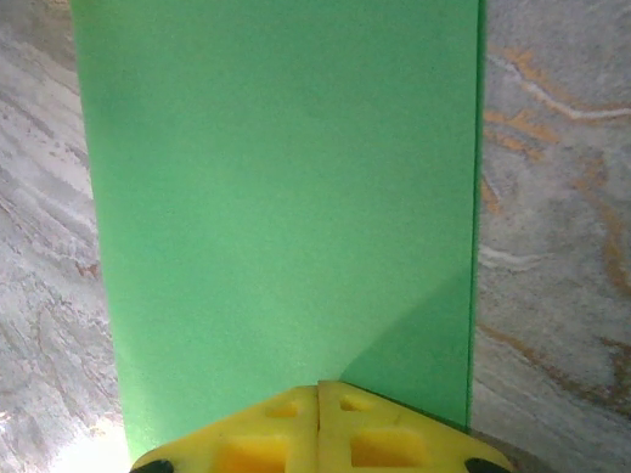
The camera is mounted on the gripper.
Q: How much distance separates the camera from pixel x=152, y=455 (centimeters)? Roughly is fine. Don't use digits.
A: seven centimetres
Q: Estimate how far from the lens pixel x=367, y=352 is. Give it in centimeters. Roughly is fine. Don't use digits.
A: nine centimetres
Q: which one closer to camera, pixel x=620, y=277 or pixel x=394, y=322?
A: pixel x=620, y=277
Q: Depth of pixel x=423, y=37 from the viewer (centimeters)? Roughly is fine. Don't use digits.
A: seven centimetres
Q: What depth would a depth sensor at the camera report for pixel x=466, y=404 (centimeters)? Roughly is fine. Don't use digits.
A: eight centimetres
Q: Distance, pixel x=423, y=37 to pixel x=394, y=322 (centimeters)? Roughly is fine. Don't use digits.
A: five centimetres
